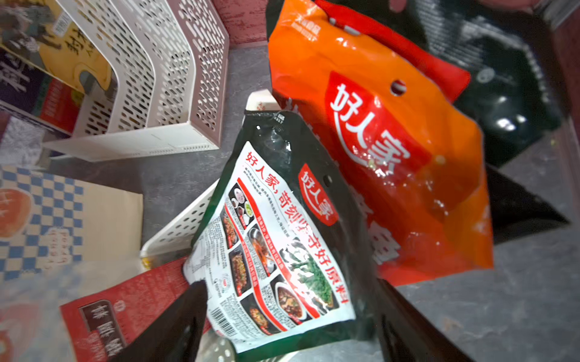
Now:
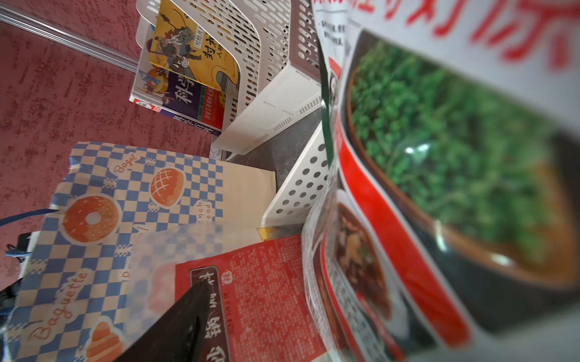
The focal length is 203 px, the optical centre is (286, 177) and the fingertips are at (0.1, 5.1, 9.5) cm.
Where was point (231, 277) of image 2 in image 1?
[123, 305]
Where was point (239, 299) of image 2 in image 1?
[133, 320]
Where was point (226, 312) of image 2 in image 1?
[123, 333]
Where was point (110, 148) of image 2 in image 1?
out of view
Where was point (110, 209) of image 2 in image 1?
out of view
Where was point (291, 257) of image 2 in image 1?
[175, 278]
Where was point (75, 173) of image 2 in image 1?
out of view
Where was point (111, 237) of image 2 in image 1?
out of view
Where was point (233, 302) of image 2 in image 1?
[128, 324]
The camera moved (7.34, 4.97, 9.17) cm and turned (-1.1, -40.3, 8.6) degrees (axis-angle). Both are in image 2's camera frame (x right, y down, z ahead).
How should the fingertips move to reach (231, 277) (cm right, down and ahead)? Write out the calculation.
In image 1: (123, 305)
Lens distortion: small
With the camera's turn undone = (123, 305) rotated by (1.1, 40.3, -8.6) degrees = (307, 283)
Shift in x = 307 - 231 = 76 px
Pixels from centre = 307 - 286 = 21 px
Depth = (focal length · move right - pixels from centre · move ahead) / shift = (203 · 7.34 - 21 · 9.17) / 76 = (1490.02 - 192.57) / 76 = 1297.45 / 76 = 17.1 cm
Right of the camera ≈ -4.6 cm
Down from the camera ≈ 7.9 cm
Offset = (right, down, depth) - fingertips = (-4.6, 7.9, 17.1) - (0.1, 5.1, 9.5) = (-4.7, 2.8, 7.6) cm
Is that point where the fingertips would close? no
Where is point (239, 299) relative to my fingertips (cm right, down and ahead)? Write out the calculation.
In image 1: (133, 320)
Lens distortion: small
With the camera's turn undone = (133, 320) rotated by (1.1, 40.3, -8.6) degrees = (315, 297)
Shift in x = 315 - 239 = 76 px
Pixels from centre = 315 - 286 = 29 px
Depth = (focal length · move right - pixels from centre · move ahead) / shift = (203 · 7.34 - 29 · 9.17) / 76 = (1490.02 - 265.93) / 76 = 1224.09 / 76 = 16.1 cm
Right of the camera ≈ -3.7 cm
Down from the camera ≈ 9.0 cm
Offset = (right, down, depth) - fingertips = (-3.7, 9.0, 16.1) - (0.1, 5.1, 9.5) = (-3.8, 3.9, 6.6) cm
Is that point where the fingertips would close? no
